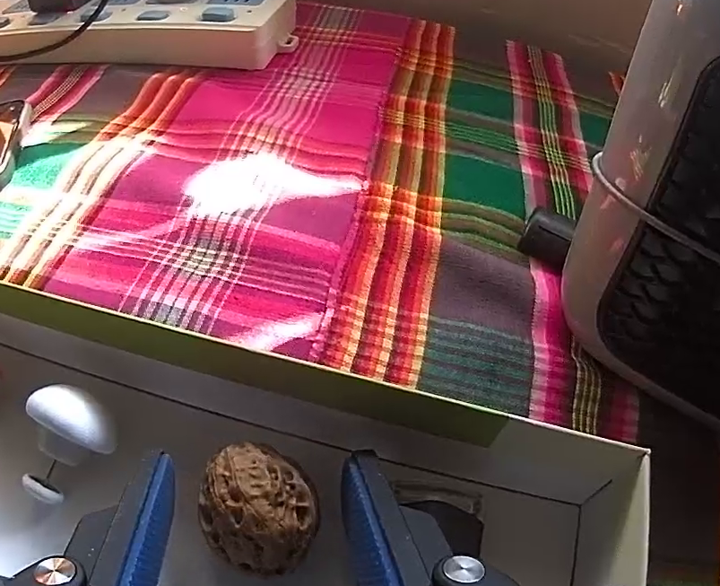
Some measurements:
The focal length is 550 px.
**Question:** Any wrinkled brown walnut in view? Answer in JSON.
**Answer:** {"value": true}

**Question:** Determine whether pixel column 73, row 359 is positioned at a distance of less than 30 centimetres from the camera. Answer in JSON.
**Answer:** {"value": true}

**Question:** What distance separates pixel column 528, row 475 from the camera in centimeters? Answer in JSON.
**Answer:** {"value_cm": 13.2}

**Question:** is there a white power strip here
Answer in JSON.
**Answer:** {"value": true}

